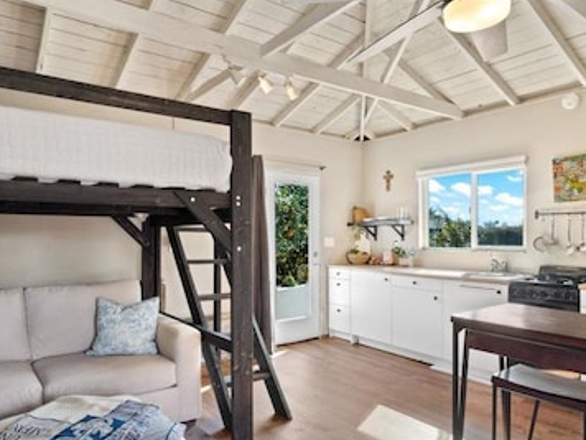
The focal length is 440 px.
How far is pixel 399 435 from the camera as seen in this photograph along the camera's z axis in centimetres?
282

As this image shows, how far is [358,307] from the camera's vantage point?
5.08 m

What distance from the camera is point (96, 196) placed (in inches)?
88.8

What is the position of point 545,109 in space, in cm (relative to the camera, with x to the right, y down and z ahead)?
(240, -104, 429)

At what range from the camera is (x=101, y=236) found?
3.85 meters

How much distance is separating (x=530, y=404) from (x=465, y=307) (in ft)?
3.06

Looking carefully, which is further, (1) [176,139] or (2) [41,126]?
(1) [176,139]

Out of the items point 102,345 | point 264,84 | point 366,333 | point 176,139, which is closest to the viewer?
point 176,139

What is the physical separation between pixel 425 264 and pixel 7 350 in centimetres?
424

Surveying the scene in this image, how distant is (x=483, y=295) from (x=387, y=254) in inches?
63.6

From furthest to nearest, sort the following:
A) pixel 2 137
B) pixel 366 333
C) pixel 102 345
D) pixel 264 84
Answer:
pixel 366 333 > pixel 264 84 > pixel 102 345 > pixel 2 137

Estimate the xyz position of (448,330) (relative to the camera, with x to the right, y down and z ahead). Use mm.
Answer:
(1474, 1056, 4171)

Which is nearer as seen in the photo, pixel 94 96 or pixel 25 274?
pixel 94 96

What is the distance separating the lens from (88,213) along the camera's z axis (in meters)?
3.53

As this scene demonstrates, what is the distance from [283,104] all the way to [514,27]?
2301 mm

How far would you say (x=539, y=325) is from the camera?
194 cm

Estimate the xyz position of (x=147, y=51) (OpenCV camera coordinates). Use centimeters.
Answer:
(-124, -142, 373)

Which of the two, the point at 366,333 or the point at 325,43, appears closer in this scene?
the point at 325,43

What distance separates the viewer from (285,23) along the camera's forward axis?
3.71 metres

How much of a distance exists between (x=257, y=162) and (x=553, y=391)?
11.2 ft

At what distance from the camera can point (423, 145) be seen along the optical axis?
5313 mm

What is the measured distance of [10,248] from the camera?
11.3ft

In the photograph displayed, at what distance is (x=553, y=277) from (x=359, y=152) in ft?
9.70
